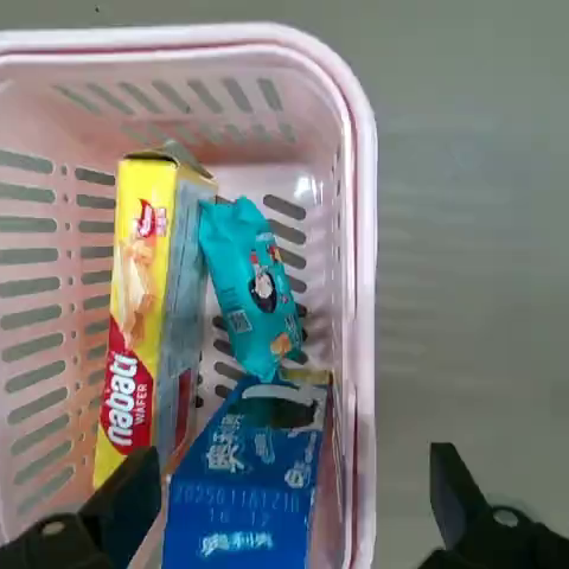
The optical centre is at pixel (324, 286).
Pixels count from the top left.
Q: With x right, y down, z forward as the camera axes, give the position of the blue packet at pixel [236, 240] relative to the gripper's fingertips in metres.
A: [-0.049, -0.085, 0.144]
